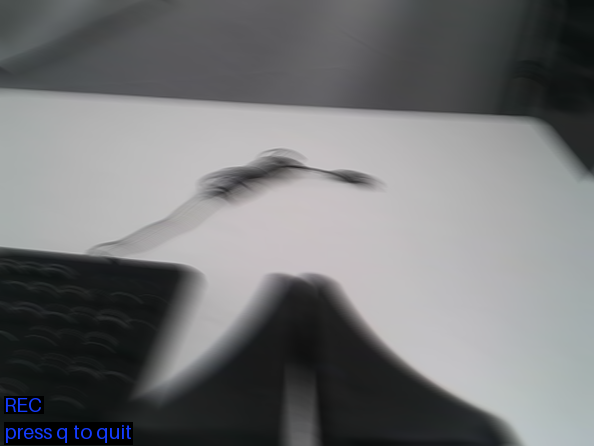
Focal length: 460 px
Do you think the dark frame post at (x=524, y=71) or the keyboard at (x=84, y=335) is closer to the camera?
keyboard
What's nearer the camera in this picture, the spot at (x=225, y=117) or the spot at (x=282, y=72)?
spot at (x=225, y=117)
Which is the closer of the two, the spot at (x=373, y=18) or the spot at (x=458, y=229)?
spot at (x=458, y=229)
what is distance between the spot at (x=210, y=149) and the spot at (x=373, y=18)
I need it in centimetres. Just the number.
62.9
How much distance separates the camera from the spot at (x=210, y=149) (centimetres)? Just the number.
56.5
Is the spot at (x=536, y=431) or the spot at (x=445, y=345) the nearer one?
spot at (x=536, y=431)
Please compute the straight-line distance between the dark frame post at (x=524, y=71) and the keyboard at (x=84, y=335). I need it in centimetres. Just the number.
106.8
